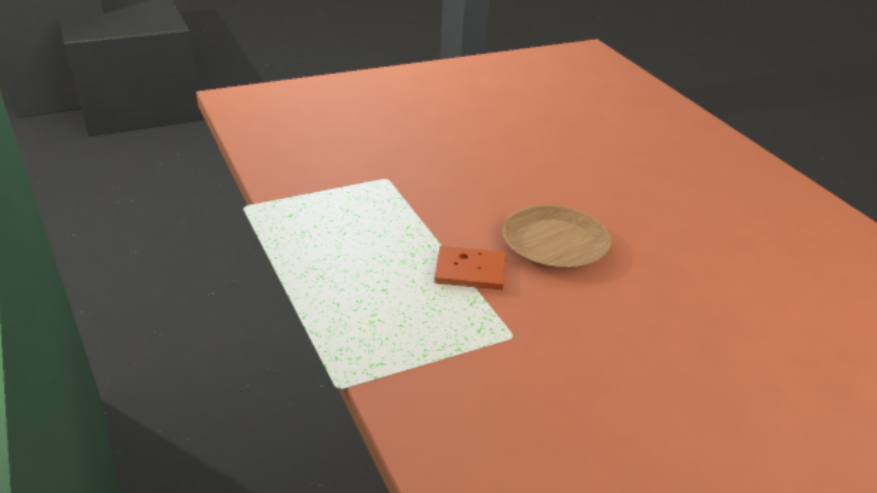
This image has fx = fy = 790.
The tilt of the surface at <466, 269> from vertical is 90 degrees.
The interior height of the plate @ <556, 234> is 1.2 cm.
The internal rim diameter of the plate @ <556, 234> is 13.9 cm.
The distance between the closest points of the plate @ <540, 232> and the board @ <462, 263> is 1.0 cm.
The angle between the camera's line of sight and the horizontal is 35 degrees.
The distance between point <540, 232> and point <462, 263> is 14.3 cm.
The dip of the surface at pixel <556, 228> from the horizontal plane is 0 degrees.
